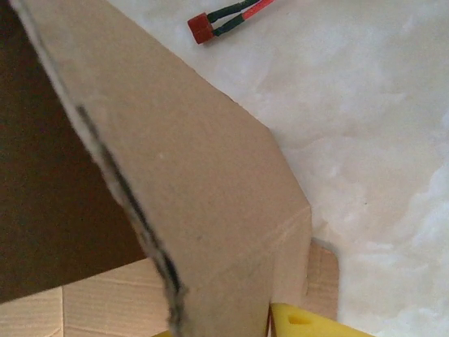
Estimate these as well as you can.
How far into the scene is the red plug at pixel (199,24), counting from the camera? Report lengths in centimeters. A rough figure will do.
18 cm

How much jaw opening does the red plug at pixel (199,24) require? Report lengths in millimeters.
12 mm

